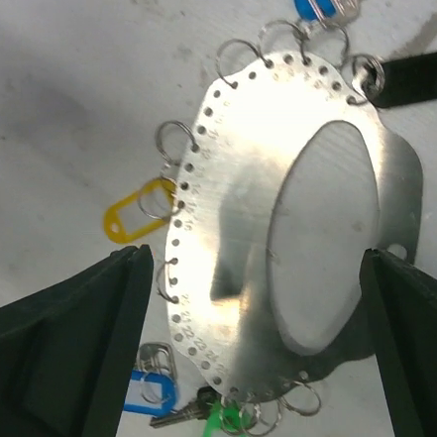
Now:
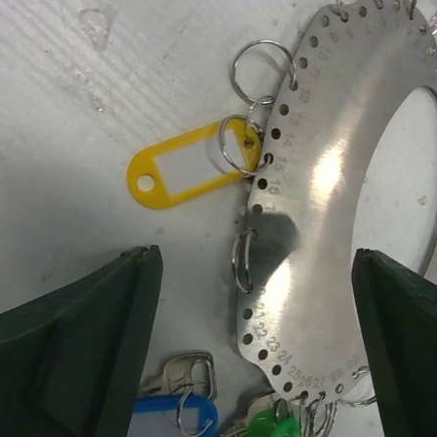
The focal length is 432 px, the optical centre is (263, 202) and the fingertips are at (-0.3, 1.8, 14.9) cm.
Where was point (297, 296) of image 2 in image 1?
[219, 310]
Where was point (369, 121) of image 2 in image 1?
[271, 163]
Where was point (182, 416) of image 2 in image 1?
[146, 387]
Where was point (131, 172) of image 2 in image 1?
[106, 222]
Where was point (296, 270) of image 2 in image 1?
[215, 290]
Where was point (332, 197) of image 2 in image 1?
[243, 229]
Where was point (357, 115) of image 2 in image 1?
[258, 160]
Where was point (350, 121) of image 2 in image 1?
[251, 166]
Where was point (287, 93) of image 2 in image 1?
[191, 155]
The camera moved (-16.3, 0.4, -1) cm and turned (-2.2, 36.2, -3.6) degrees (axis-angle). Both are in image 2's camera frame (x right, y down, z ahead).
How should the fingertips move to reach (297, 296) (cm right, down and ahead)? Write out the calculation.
Match in image 1: (219, 310)
Lens distortion: small
With the camera's turn undone = (219, 310) rotated by (2.2, -36.2, 3.6) degrees = (-133, 311)
Disparity in x = -133 - 297 = -430 px
Pixels from centre = -133 - 263 = -396 px
Depth = (focal length * move right - pixels from centre * move ahead) / disparity = (432 * (-16.3) - (-396) * (-1)) / (-430) = (-7041.6 - 396) / (-430) = -7437.6 / (-430) = 17.3 cm
Right of the camera = (x - centre x) * depth / focal length = (297 - 263) * 17.3 / 432 = 1.4 cm
Down from the camera = (y - centre y) * depth / focal length = (296 - 202) * 17.3 / 432 = 3.8 cm
From the fingertips = (right, down, depth) - fingertips = (1.4, 3.8, 17.3) - (-0.3, 1.8, 14.9) = (1.7, 2.0, 2.4) cm
Between the fingers? no
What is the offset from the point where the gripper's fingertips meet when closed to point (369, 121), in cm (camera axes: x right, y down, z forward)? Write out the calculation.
Match in image 1: (271, 163)
Lens distortion: small
With the camera's turn undone = (271, 163) rotated by (2.2, -36.2, 3.6) degrees = (-38, 126)
Disparity in x = -38 - 369 = -407 px
Pixels from centre = -38 - 263 = -301 px
Depth = (focal length * move right - pixels from centre * move ahead) / disparity = (432 * (-16.3) - (-301) * (-1)) / (-407) = (-7041.6 - 301) / (-407) = -7342.6 / (-407) = 18.0 cm
Right of the camera = (x - centre x) * depth / focal length = (369 - 263) * 18.0 / 432 = 4.4 cm
Down from the camera = (y - centre y) * depth / focal length = (121 - 202) * 18.0 / 432 = -3.4 cm
From the fingertips = (right, down, depth) - fingertips = (4.4, -3.4, 18.0) - (-0.3, 1.8, 14.9) = (4.7, -5.2, 3.1) cm
Between the fingers? no
